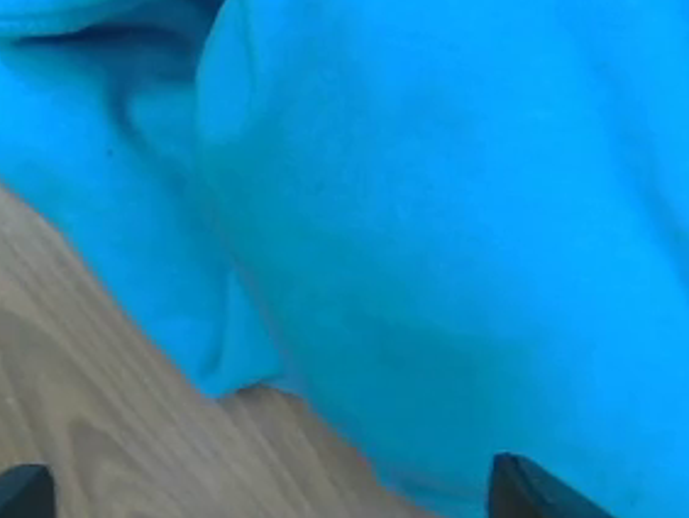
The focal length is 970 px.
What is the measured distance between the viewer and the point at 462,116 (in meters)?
0.160

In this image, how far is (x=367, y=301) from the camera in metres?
0.161

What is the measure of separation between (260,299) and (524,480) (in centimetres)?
5.7

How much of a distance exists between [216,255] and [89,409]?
0.058 metres

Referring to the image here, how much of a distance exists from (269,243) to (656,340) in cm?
7.5

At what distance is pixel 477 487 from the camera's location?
18.3 centimetres

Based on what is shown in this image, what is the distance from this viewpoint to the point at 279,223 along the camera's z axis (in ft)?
0.503

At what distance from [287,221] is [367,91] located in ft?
0.078

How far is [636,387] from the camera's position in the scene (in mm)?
180

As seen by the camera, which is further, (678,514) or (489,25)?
(678,514)

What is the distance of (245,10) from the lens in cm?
14.3

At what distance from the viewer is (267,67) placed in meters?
0.147

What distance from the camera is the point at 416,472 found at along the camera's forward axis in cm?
18.0

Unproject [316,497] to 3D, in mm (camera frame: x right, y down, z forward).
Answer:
(-7, 62, 246)

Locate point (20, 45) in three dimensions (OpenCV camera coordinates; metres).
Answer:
(-0.069, -0.045, 0.209)

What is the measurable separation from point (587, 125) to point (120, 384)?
0.138 m

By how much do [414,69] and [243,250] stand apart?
39mm

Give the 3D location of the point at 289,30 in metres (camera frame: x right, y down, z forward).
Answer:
(-0.008, -0.034, 0.150)

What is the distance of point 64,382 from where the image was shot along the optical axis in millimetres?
246
